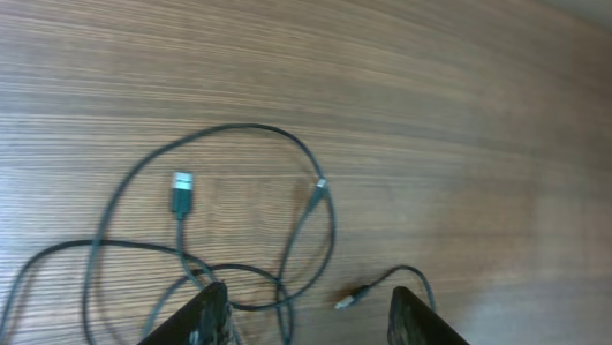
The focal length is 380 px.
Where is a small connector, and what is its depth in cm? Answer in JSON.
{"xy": [181, 202], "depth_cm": 27.0}
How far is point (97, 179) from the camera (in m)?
0.254
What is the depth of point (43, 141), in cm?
24.4
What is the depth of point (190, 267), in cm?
27.0
